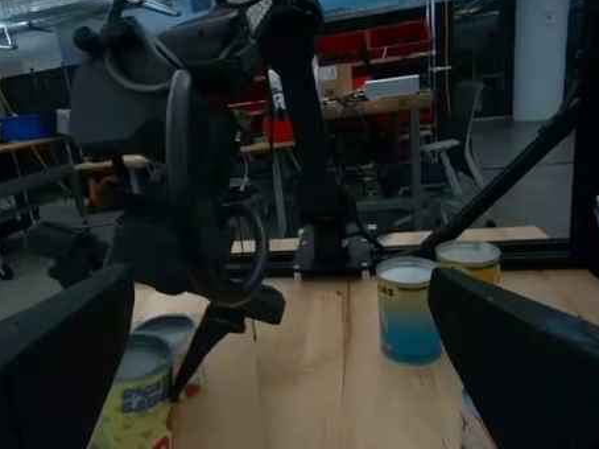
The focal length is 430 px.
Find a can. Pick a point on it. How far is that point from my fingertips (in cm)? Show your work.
Where the fingertips would meet: at (293, 289), depth: about 11.0 cm
Can: at (410, 341), depth: about 45.2 cm
Ahead = object depth - fingertip depth = 45.2 - 11.0 = 34.2 cm
Right of the fingertips: about 15.7 cm
Down from the fingertips: about 11.5 cm
Distance = sqrt(ahead^2 + right^2 + down^2) = sqrt(34.2^2 + 15.7^2 + 11.5^2) = 39.3 cm
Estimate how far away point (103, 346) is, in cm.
8.7
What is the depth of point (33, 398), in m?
0.065
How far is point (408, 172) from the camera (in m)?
2.829
